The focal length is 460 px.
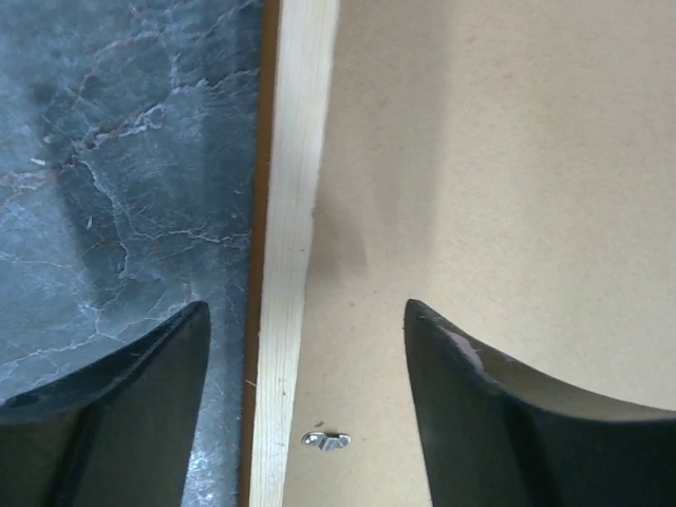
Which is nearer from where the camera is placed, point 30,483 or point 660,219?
point 30,483

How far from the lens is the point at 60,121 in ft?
0.39

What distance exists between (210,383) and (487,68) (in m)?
0.15

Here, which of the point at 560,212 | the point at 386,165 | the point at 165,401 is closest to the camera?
the point at 165,401

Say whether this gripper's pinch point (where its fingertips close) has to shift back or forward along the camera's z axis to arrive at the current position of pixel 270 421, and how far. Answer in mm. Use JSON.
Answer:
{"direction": "forward", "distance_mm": 39}

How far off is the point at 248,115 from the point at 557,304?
166 mm

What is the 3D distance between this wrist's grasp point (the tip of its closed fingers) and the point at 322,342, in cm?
3.2

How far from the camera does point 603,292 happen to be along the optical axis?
227mm

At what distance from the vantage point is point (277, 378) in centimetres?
17.8

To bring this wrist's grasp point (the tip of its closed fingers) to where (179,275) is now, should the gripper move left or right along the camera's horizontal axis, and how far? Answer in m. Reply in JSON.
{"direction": "left", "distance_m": 0.043}

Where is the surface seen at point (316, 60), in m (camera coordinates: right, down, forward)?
(-0.006, -0.054, 0.129)

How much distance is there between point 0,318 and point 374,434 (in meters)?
0.16

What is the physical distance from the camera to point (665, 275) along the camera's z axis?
0.794 feet

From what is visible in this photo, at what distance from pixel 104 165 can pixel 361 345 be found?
0.11 m

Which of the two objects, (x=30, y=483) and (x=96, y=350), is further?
(x=96, y=350)

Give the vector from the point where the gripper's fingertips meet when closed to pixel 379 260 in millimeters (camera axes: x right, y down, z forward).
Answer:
(26, -17, 20)

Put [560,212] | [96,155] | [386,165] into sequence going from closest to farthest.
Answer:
[96,155]
[386,165]
[560,212]

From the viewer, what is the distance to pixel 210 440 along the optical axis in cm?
19.1

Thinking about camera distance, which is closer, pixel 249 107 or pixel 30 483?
pixel 30 483

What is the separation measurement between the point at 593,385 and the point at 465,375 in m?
0.22

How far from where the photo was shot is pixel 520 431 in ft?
0.22

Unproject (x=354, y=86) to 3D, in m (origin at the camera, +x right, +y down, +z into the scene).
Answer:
(0.005, -0.050, 0.135)

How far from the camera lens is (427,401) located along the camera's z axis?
0.12 meters

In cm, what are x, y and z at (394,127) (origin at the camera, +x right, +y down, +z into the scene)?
(1.8, -4.0, 14.6)

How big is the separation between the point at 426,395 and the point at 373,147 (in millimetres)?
77

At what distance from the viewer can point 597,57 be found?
165 millimetres

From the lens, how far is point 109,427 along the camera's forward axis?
0.07m
